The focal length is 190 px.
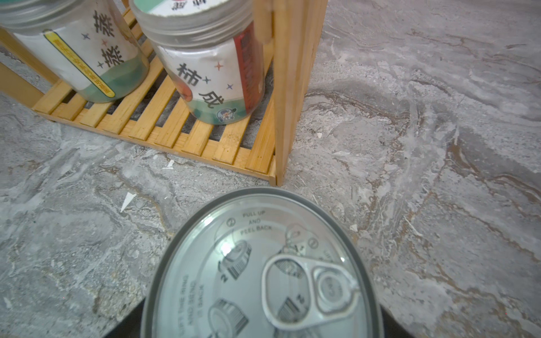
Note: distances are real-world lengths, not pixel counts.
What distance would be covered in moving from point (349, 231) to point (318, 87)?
151 millimetres

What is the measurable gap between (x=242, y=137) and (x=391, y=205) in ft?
0.464

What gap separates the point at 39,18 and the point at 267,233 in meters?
0.217

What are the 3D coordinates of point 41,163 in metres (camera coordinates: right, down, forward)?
(-0.244, -0.003, 0.211)

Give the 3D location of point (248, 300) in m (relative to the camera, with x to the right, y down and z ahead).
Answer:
(-0.004, 0.043, 0.064)

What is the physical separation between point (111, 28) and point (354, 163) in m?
0.253

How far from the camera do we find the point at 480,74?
0.206 meters

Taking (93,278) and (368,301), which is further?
(93,278)

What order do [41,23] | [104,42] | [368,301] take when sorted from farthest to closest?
[104,42]
[41,23]
[368,301]

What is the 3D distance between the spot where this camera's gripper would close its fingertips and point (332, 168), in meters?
0.118

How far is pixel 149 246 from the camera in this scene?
6.49 inches

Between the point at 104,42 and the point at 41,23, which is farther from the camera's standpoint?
the point at 104,42

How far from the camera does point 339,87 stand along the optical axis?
21.7 cm

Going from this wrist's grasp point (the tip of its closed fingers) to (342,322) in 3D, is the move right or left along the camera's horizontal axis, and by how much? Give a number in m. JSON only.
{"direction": "right", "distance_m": 0.027}

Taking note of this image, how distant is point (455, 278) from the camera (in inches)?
5.38

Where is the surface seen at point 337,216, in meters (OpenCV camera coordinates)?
(0.066, 0.040, 0.161)

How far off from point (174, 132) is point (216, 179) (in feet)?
0.192

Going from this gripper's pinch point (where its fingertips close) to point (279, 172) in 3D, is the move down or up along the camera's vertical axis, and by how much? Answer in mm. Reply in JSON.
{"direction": "up", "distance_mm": 46}

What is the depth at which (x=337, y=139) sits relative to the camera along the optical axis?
0.624 ft

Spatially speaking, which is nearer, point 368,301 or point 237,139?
point 368,301

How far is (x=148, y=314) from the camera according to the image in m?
0.062

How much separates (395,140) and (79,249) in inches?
12.11

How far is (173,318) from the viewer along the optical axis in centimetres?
6.2

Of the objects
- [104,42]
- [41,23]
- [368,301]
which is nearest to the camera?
[368,301]

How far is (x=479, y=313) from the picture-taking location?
0.128 m

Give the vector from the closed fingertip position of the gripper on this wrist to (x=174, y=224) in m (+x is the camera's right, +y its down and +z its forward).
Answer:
(-0.077, -0.002, 0.075)

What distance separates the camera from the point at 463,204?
0.156 metres
